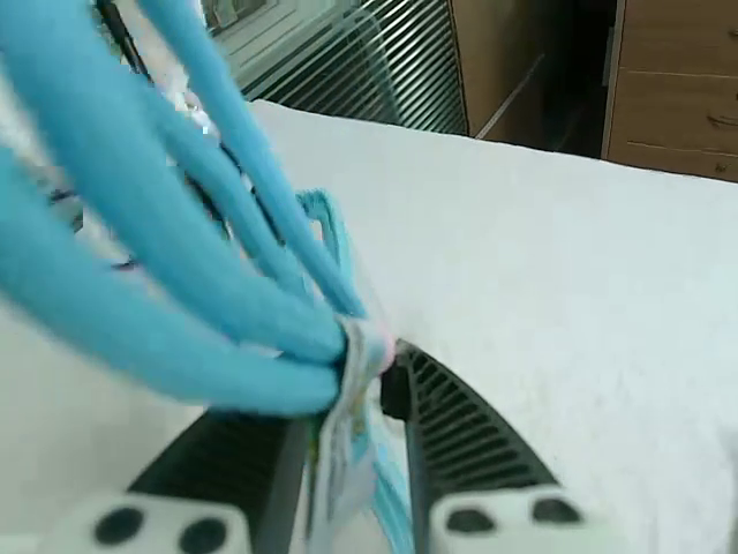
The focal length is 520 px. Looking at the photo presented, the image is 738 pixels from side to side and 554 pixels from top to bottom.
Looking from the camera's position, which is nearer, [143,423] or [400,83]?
[143,423]

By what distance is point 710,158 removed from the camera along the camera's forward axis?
1.21 metres

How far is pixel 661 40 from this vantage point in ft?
3.56

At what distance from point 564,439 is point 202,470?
0.30m

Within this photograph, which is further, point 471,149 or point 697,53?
point 697,53

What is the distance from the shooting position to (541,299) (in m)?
0.42

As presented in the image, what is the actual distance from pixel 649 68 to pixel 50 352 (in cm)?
122.3

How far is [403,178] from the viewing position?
0.58 meters

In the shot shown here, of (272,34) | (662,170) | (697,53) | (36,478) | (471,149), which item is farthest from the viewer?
(662,170)

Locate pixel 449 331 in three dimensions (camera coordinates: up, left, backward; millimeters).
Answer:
(-44, -56, -421)

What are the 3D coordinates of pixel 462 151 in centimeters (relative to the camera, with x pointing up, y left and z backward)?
(14.2, -9.4, -58.5)

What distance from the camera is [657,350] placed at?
1.208 feet

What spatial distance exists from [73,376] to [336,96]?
2.326 feet

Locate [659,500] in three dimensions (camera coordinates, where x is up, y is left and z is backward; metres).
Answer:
(-0.130, -0.163, -0.304)

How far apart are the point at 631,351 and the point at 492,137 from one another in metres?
1.13

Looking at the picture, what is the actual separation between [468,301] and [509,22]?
1157 mm

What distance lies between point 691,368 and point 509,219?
0.666ft

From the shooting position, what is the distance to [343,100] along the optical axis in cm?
102.4

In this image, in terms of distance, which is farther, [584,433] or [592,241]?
[592,241]

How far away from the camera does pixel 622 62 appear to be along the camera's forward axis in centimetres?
115.3

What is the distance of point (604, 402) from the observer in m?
0.35

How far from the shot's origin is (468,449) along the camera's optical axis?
94 mm

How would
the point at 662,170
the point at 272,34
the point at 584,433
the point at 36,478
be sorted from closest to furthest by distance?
1. the point at 584,433
2. the point at 36,478
3. the point at 272,34
4. the point at 662,170
